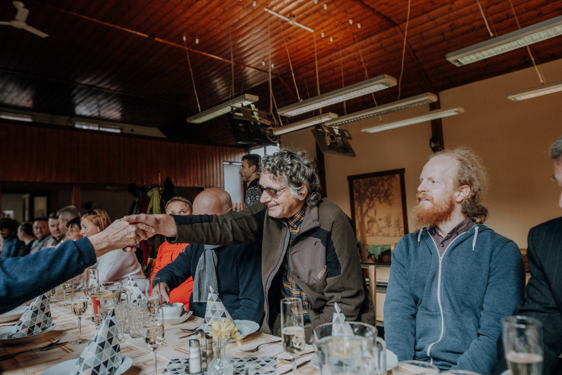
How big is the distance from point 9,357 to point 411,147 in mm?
8443

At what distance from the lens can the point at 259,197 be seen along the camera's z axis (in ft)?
11.8

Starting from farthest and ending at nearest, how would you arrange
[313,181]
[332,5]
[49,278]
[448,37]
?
[448,37], [332,5], [313,181], [49,278]

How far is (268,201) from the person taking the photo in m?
2.07

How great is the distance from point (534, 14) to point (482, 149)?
106 inches

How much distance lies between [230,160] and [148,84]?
13.0ft

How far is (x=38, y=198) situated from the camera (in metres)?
10.9

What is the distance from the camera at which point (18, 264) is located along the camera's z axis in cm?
133

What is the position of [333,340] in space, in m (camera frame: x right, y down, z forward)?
(0.11, 0.32, 0.76)

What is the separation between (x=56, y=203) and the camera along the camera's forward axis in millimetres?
10844

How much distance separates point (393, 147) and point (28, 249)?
25.7 ft

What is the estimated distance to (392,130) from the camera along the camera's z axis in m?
8.96

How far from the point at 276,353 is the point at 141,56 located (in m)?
6.85

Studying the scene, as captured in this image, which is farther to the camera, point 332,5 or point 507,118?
point 507,118

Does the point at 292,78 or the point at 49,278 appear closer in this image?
the point at 49,278

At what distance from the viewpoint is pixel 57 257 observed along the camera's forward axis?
1371 millimetres

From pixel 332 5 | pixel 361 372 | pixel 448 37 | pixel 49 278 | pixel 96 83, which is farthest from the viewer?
pixel 96 83

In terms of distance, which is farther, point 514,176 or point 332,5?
point 514,176

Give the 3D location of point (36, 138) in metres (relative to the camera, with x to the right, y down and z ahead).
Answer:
(-5.48, -1.10, 8.15)

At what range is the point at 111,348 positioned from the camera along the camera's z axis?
1222mm

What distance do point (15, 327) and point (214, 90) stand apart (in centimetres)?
752

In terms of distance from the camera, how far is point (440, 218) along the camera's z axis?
1.80 metres

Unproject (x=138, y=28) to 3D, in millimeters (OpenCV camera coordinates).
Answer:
(-2335, -2607, 5949)
